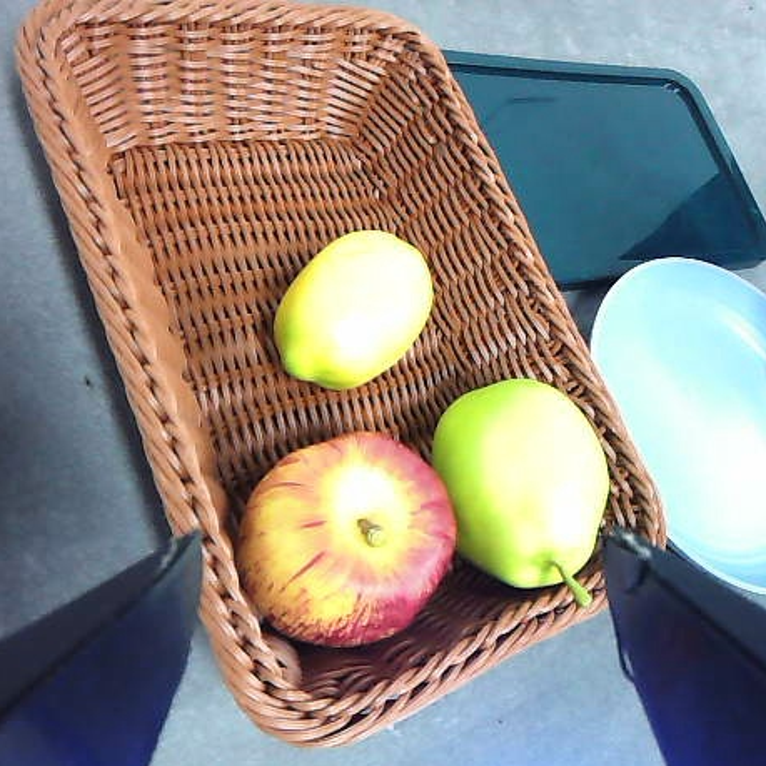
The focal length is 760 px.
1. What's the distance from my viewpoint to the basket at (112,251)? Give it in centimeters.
About 26.1 cm.
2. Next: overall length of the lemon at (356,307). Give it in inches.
About 3.1 in.
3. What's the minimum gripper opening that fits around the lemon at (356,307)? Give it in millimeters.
About 54 mm.
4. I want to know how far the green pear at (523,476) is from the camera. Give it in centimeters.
About 28.0 cm.
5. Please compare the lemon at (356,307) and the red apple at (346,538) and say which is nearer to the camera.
The red apple.
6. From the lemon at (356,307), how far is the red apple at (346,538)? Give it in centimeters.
About 9.9 cm.
